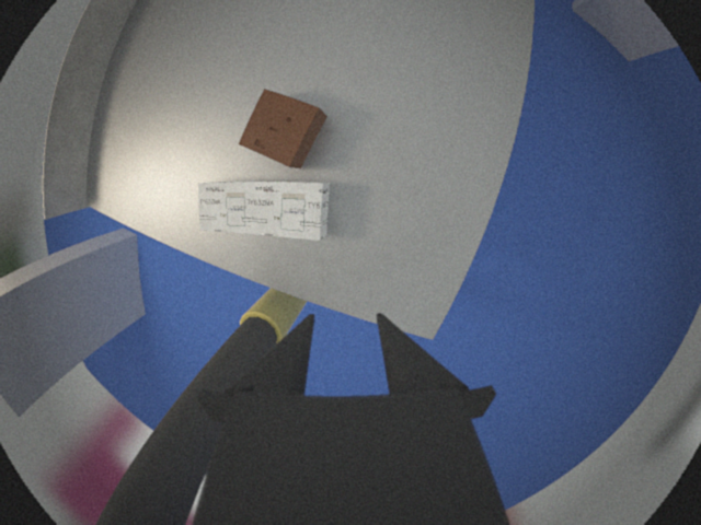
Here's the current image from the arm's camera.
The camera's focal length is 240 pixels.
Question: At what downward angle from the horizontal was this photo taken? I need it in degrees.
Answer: 70°.

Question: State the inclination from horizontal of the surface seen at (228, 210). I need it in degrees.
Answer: 0°.

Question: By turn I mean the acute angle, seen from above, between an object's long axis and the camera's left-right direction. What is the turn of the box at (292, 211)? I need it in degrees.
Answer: 4°.

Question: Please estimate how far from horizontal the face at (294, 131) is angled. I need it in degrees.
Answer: 0°.

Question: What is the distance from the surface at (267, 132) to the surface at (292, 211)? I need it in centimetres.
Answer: 12 cm.

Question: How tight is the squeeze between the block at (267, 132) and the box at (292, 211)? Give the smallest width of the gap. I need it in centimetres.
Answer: 2 cm.

